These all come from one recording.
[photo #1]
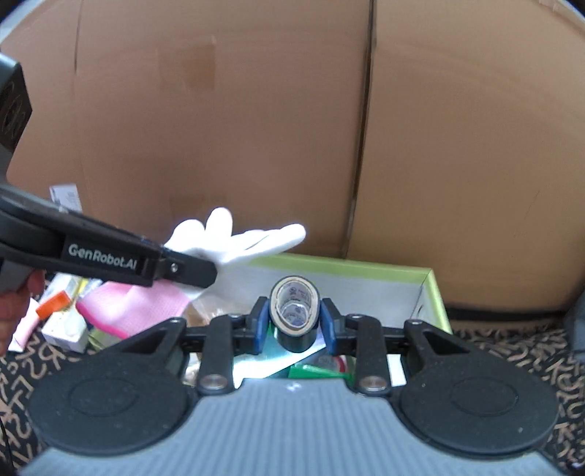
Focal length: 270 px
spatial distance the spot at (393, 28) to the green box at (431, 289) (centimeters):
23
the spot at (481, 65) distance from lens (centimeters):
16
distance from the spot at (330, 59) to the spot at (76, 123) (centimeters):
29
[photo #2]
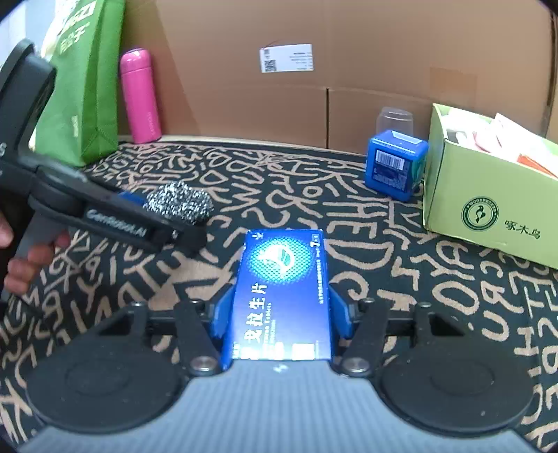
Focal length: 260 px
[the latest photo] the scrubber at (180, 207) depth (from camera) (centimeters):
21
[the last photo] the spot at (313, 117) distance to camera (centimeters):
35
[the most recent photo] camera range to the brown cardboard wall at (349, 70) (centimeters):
29
